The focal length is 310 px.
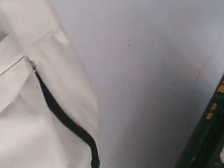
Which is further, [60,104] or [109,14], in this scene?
[109,14]

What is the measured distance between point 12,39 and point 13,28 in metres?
0.031

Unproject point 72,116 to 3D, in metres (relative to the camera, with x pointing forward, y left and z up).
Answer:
(0.275, 0.036, -0.029)

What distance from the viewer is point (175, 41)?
1.382 ft

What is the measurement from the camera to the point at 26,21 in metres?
0.264

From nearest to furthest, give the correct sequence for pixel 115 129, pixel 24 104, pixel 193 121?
pixel 24 104 < pixel 115 129 < pixel 193 121

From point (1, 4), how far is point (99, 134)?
16.1 centimetres

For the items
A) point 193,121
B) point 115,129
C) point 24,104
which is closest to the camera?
point 24,104

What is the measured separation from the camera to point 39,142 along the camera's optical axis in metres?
0.232

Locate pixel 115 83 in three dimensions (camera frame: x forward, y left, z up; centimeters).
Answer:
(35.2, -0.3, 0.0)

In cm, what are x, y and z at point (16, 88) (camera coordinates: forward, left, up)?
(22.5, 7.0, -0.3)

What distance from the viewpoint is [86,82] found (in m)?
0.300

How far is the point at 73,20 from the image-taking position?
33.0 centimetres

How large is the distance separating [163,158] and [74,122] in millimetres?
160

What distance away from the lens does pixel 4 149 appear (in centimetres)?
21.7

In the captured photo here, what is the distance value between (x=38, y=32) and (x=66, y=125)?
0.084 metres

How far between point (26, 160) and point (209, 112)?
17.0 cm

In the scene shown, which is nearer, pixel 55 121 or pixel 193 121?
pixel 55 121

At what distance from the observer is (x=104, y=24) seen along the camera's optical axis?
353mm

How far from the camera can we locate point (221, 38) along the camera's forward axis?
1.590ft

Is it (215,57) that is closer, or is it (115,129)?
(115,129)

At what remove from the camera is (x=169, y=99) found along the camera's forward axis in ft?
1.318

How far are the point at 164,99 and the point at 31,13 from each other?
20.2 centimetres
